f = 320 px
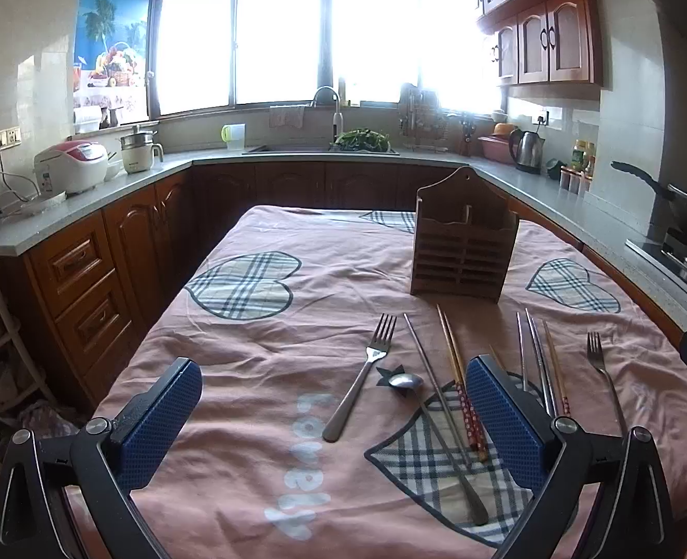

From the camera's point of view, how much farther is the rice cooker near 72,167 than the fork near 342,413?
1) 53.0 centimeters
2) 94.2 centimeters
1
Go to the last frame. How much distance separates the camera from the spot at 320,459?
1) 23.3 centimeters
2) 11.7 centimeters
1
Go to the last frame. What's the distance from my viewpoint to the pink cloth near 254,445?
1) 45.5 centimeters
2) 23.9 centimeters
2
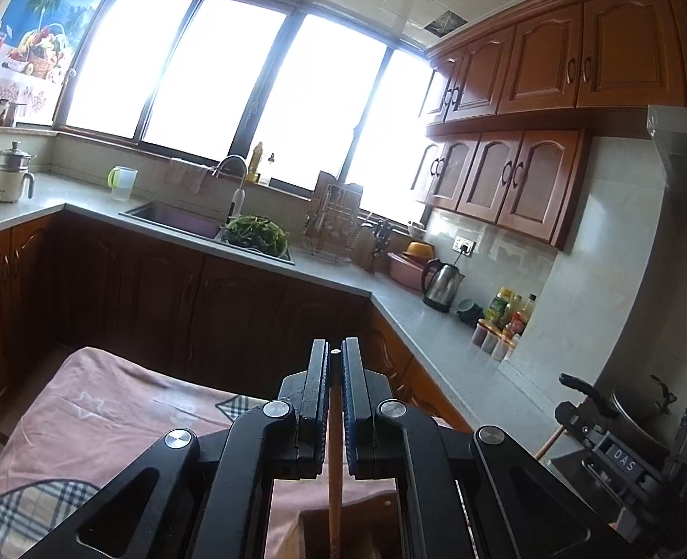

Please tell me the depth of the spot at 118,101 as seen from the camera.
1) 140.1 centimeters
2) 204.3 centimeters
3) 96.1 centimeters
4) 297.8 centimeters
1
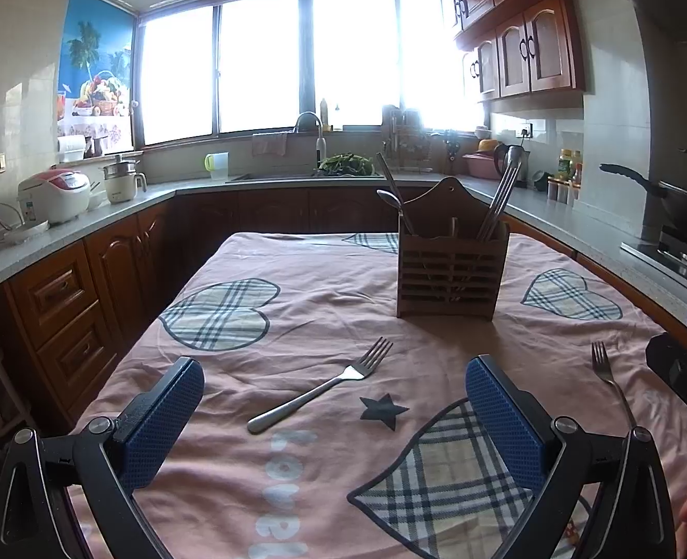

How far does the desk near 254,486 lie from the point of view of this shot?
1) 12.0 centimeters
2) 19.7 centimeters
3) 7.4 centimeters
2
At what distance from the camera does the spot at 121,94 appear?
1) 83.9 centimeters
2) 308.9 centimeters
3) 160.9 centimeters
3
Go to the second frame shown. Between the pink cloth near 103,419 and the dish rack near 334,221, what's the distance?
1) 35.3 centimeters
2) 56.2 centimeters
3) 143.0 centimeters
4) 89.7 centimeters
3
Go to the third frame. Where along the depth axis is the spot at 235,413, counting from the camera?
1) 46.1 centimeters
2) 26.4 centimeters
2
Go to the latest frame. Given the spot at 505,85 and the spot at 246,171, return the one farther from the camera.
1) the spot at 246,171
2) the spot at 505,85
1
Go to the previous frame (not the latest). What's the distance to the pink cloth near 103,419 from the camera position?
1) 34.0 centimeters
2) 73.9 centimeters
1
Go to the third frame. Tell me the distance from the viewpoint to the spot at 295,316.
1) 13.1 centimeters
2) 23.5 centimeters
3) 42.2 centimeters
3
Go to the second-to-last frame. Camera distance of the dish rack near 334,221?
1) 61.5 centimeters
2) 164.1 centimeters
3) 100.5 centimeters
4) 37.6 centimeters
2
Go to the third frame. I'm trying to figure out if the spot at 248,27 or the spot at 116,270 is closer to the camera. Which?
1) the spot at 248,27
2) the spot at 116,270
2
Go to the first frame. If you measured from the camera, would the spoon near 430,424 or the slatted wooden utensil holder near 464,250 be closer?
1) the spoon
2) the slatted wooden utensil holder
1
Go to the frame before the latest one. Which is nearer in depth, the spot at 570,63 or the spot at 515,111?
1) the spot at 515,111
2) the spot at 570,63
2
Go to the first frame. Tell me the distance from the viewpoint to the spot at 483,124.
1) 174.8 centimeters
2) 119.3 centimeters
1
